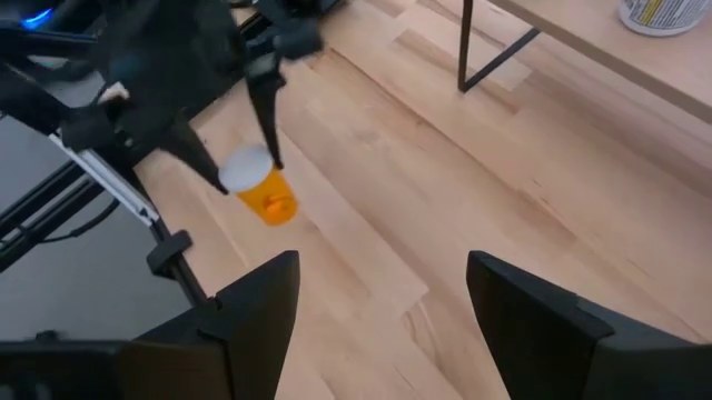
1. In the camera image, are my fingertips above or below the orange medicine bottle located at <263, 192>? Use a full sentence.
In the camera image, the fingertips are below the orange medicine bottle located at <263, 192>.
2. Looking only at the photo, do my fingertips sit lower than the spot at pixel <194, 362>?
No.
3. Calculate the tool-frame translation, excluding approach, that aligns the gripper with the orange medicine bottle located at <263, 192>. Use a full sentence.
To center the orange medicine bottle located at <263, 192> on the tool axis, the gripper moves 8.6 cm to the left and 4.4 cm down.
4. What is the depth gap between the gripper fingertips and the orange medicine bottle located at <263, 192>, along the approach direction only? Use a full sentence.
In the pointing direction, the distance still to close between the jaws and the orange medicine bottle located at <263, 192> is 19.2 cm.
